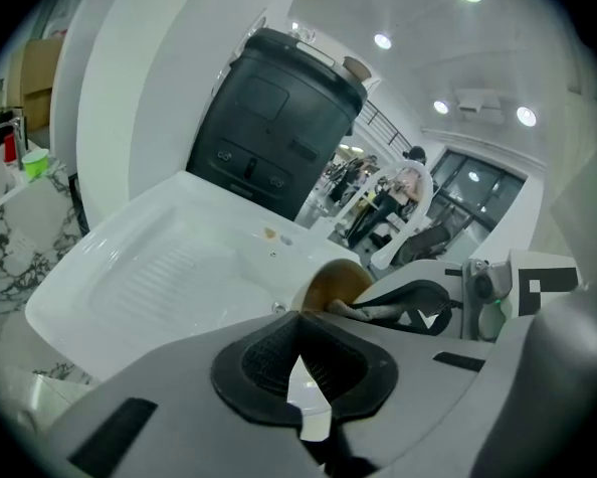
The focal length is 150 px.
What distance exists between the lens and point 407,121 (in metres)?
3.80

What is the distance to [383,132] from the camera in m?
4.09

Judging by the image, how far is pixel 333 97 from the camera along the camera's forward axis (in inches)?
16.37

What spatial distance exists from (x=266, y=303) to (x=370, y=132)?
569.3 centimetres

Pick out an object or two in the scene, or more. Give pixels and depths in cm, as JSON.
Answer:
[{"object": "cloth", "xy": [344, 308], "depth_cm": 13.8}, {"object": "black appliance", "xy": [270, 121], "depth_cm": 45.2}, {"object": "bowl", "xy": [338, 282], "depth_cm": 14.8}]

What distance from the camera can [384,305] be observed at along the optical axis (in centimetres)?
12.6

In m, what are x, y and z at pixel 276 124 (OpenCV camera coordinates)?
(-0.074, -0.404, 0.460)

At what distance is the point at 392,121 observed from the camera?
12.634ft

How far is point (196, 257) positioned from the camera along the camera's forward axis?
0.29 m

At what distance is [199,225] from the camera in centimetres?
34.1

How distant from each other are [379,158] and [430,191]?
5.72 metres

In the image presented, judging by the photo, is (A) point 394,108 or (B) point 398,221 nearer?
(B) point 398,221

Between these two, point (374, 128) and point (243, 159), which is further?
point (374, 128)

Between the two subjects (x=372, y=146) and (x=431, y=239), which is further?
(x=372, y=146)

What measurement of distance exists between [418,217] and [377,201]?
62.30 inches

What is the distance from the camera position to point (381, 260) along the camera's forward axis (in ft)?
0.73

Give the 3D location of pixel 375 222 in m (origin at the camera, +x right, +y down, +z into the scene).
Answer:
(0.824, -0.171, 1.540)

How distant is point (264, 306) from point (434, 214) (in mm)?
5813
